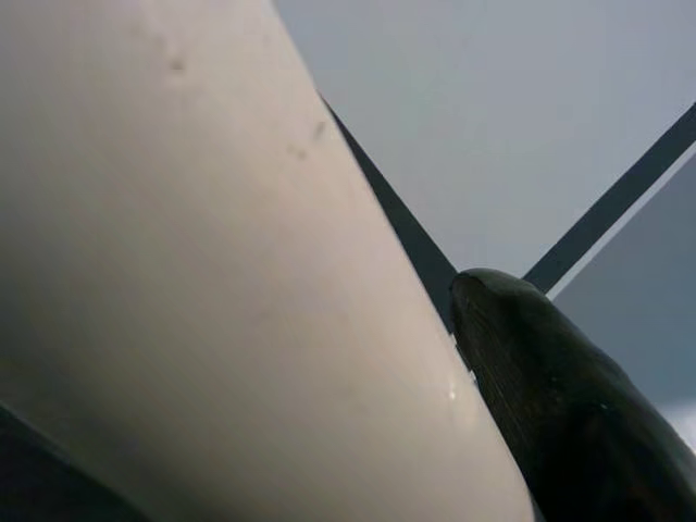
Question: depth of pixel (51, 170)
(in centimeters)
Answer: about 6.1 centimeters

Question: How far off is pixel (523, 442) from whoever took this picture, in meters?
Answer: about 0.064 meters

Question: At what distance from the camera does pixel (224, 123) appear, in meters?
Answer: about 0.045 meters

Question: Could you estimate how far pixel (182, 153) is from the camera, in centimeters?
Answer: about 4.4 centimeters

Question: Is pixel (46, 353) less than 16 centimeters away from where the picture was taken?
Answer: yes

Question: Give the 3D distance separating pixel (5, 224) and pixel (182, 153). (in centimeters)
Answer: about 3.8 centimeters

